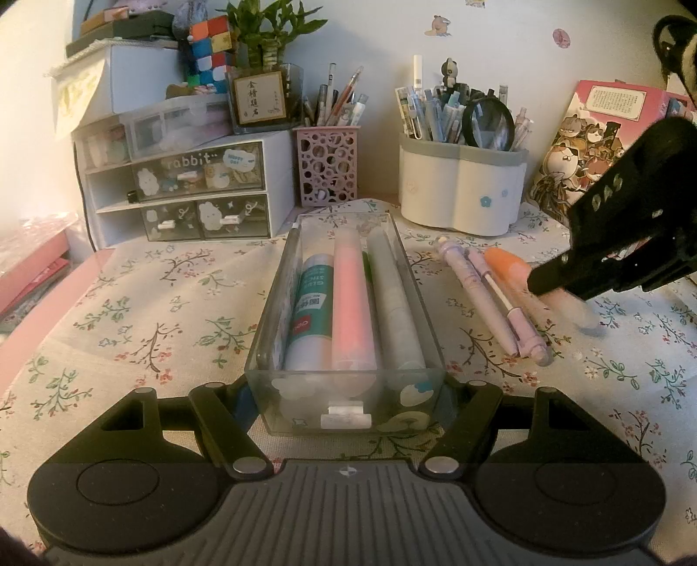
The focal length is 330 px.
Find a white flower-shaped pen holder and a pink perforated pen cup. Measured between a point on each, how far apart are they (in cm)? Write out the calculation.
White flower-shaped pen holder: at (461, 187), depth: about 27.7 cm
Pink perforated pen cup: at (326, 172), depth: about 35.0 cm
Offset in the image plane: about 13.5 cm
Depth offset = 35.0 - 27.7 = 7.3 cm
Distance = sqrt(offset in the image plane^2 + depth offset^2) = sqrt(13.5^2 + 7.3^2) = 15.3 cm
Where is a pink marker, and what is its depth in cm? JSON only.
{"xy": [352, 304], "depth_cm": 14.4}
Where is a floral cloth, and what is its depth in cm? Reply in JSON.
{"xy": [152, 313], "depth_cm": 19.8}
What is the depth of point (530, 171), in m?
0.384
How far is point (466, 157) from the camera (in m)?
0.259
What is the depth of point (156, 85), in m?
0.230
